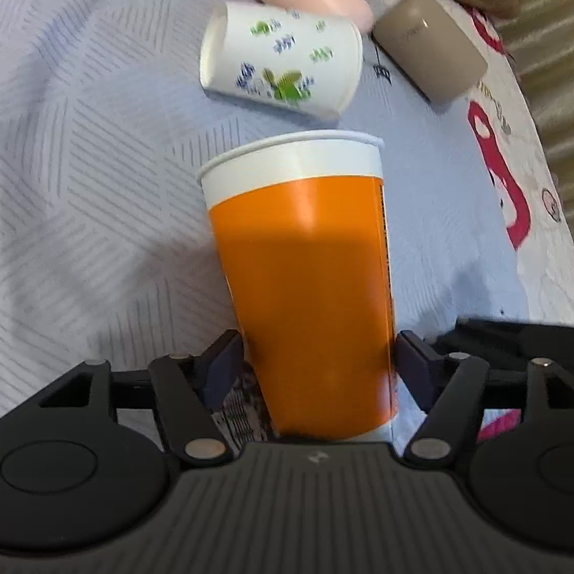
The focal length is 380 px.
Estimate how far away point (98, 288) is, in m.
0.145
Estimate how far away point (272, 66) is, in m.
0.182
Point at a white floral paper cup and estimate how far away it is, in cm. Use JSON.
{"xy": [280, 59], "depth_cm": 18.1}
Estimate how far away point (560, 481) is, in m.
0.046
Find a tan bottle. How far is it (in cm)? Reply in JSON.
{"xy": [429, 43], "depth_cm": 30.5}
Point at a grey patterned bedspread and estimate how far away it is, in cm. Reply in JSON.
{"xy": [28, 177], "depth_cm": 13.2}
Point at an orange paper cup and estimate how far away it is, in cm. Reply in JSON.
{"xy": [305, 281], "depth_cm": 13.8}
